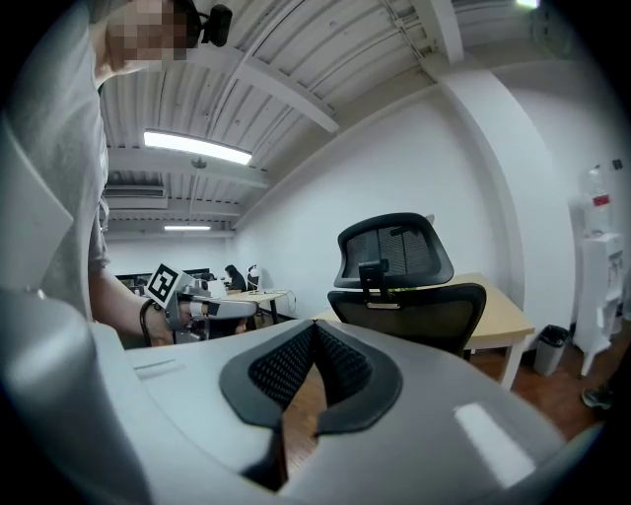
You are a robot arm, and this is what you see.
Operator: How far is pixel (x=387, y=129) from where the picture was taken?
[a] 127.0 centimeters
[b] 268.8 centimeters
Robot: [a]
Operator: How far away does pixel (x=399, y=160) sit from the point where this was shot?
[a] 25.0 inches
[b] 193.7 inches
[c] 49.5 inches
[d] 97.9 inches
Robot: [c]
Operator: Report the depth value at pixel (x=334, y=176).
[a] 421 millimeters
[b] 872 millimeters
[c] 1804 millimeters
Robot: [c]
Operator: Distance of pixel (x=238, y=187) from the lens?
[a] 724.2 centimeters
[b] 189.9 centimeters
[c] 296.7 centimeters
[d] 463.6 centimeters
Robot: [c]
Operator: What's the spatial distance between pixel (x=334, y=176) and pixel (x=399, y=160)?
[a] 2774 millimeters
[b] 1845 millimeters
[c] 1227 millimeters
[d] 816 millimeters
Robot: [d]
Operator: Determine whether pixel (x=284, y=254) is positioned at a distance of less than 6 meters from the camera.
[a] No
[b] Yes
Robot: [b]
